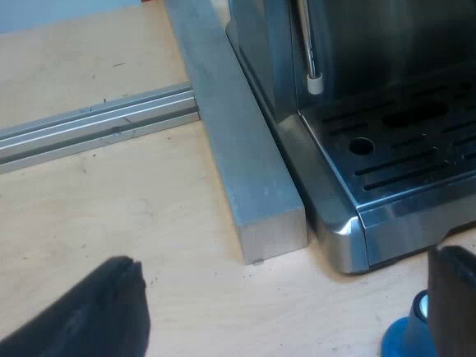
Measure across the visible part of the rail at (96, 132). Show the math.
True size ~ 4.0 cm
Edges: (90, 108), (100, 146)
Size in the image = sqrt((100 - 90)**2 + (146 - 108)**2) = 39 px
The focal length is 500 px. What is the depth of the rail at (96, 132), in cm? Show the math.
Depth = focal length * true size / size in the image = 500 * 4.0 / 39 = 51.3 cm
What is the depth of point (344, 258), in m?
0.35
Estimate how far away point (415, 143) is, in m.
0.38
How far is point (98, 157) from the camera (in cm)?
49.2
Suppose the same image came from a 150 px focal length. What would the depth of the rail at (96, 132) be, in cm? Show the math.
Depth = focal length * true size / size in the image = 150 * 4.0 / 39 = 15.4 cm
